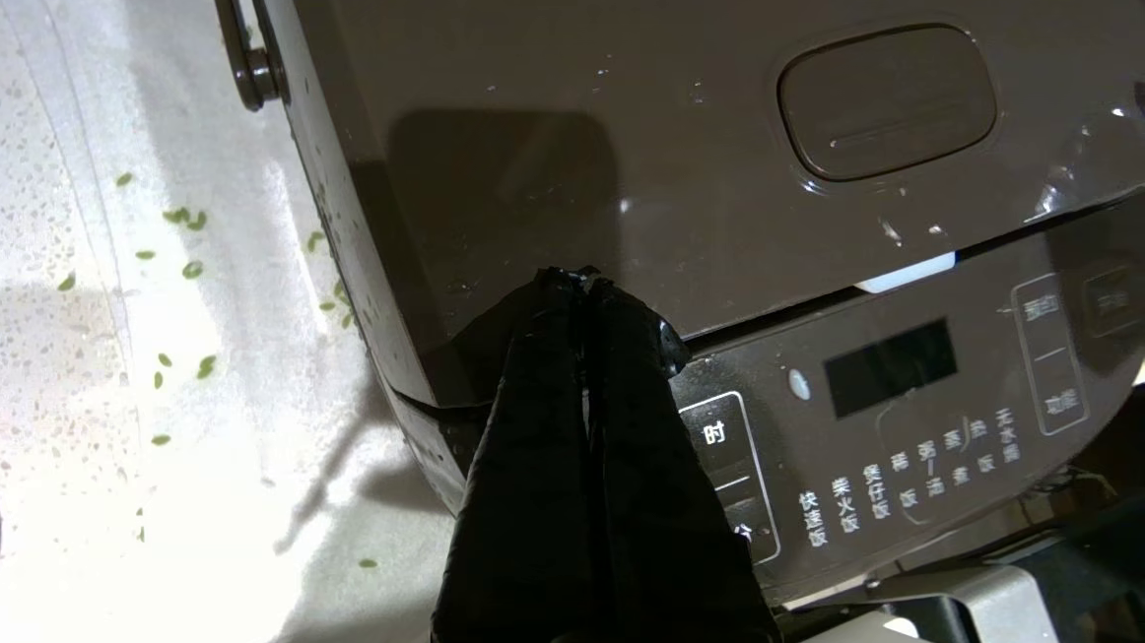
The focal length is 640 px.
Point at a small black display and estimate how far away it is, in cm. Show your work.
Location: (890, 366)
Edge pixels: (881, 340), (901, 394)
Apparent size = sqrt((901 - 881)^2 + (394 - 340)^2) = 58 px
Real size ≈ 1.5 cm
Distance = focal length * real size / apparent size = 640 * 1.5 / 58 = 16.6 cm
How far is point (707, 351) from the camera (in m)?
0.144
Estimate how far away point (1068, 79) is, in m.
0.163
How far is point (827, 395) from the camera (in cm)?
15.1
